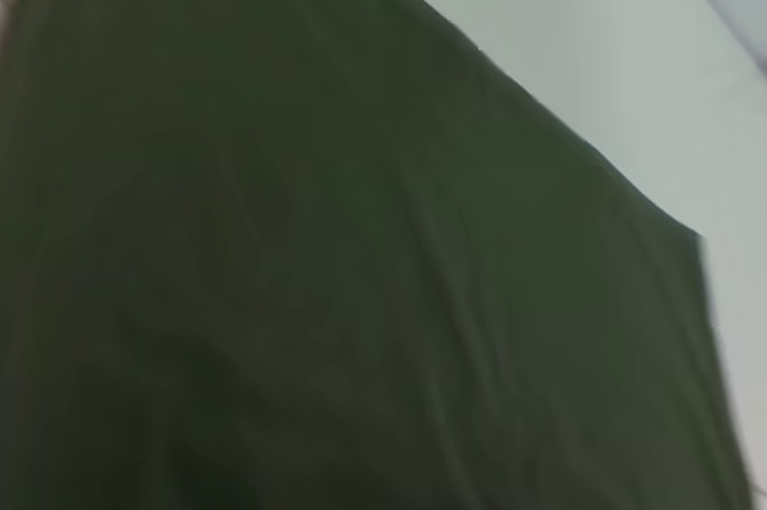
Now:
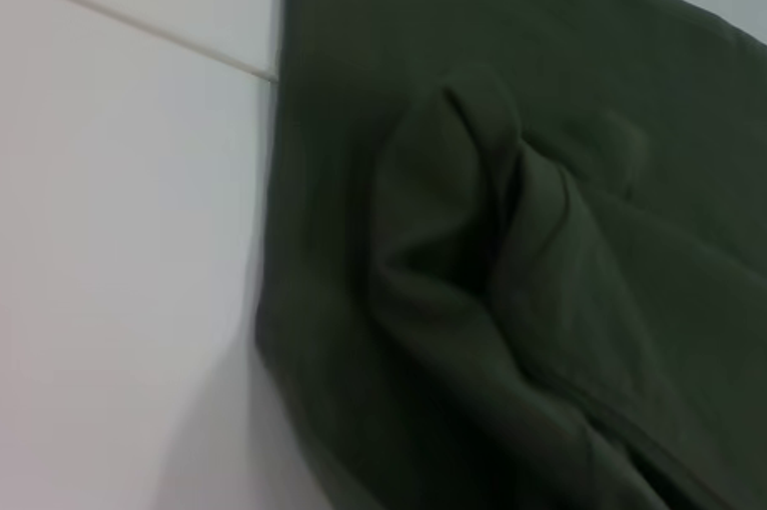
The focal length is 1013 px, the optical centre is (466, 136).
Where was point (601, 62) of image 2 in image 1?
[340, 49]
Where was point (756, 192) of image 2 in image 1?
[451, 198]
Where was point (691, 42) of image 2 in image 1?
[428, 47]
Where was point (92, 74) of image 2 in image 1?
out of view
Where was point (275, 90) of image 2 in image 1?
[5, 11]
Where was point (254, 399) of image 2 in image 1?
out of view
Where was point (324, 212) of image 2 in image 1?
[25, 144]
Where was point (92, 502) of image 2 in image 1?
out of view
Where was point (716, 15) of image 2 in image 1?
[457, 27]
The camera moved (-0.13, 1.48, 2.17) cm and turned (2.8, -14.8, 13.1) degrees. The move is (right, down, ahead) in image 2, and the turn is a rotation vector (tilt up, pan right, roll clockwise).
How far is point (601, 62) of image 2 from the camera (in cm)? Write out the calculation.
Match in image 1: (340, 49)
Lens distortion: small
Without the rotation = (340, 49) rotated by (-2.8, 14.8, -13.1) degrees = (590, 99)
Parallax in y = 99 - 62 = 37 px
Pixels from centre = 99 - 136 = -37 px
Depth = (focal length · move down - pixels from centre · move ahead) / parallax = (1013 · 1.48 - (-37) · 2.17) / 37 = (1499.24 - (-80.29)) / 37 = 1579.53 / 37 = 42.7 cm
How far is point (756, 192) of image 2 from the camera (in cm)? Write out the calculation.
Match in image 1: (451, 198)
Lens distortion: small
Without the rotation = (451, 198) rotated by (-2.8, 14.8, -13.1) degrees = (737, 222)
Parallax in y = 222 - 192 = 30 px
Pixels from centre = 222 - 136 = 86 px
Depth = (focal length · move down - pixels from centre · move ahead) / parallax = (1013 · 1.48 - 86 · 2.17) / 30 = (1499.24 - 186.62) / 30 = 1312.62 / 30 = 43.8 cm
